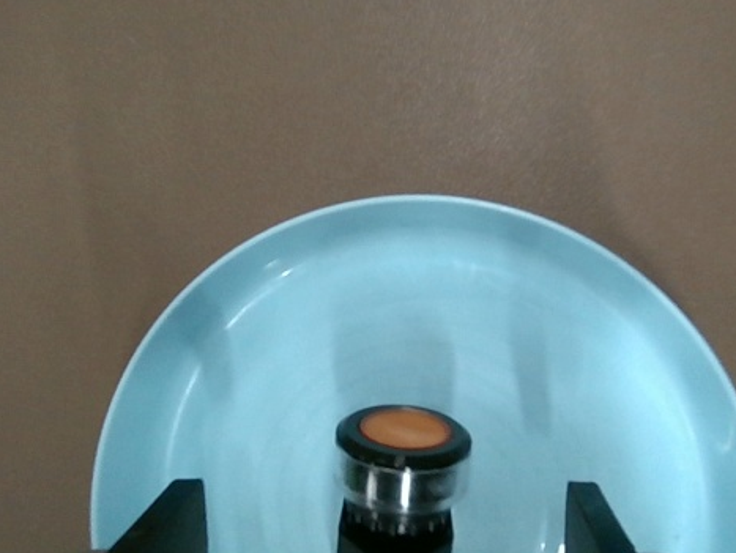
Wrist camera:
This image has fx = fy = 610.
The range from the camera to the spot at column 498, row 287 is 17.2 centimeters.
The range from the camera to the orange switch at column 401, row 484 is 14.4 centimeters.
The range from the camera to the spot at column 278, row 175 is 18.7 centimeters.
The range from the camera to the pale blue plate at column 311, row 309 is 18.1 centimeters.
